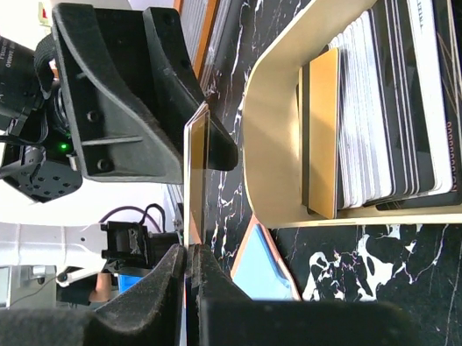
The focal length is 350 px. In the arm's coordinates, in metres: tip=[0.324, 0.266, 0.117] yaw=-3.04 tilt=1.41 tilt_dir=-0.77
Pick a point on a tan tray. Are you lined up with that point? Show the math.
Tan tray: at (271, 121)
Going straight down, the gripper lands at: (379, 242)
Error right in the picture: about -0.067 m
Error up in the picture: about 0.074 m
Picture right, in the arm's axes = (cos(yaw), sin(yaw)) = (cos(-3.04), sin(-3.04)) = (-0.995, -0.101)
Picture up, in the arm's axes = (-sin(yaw), cos(yaw)) = (0.101, -0.995)
Move = error right * picture right + error up * picture up = -0.067 * (-0.995, -0.101) + 0.074 * (0.101, -0.995) = (0.074, -0.067) m
Target = tip + move = (0.324, 0.266) + (0.074, -0.067) = (0.398, 0.199) m
Distance to move = sqrt(0.074^2 + (-0.067)^2) = 0.100 m
Lined up (within 0.02 m)? 0.100 >= 0.02, so no
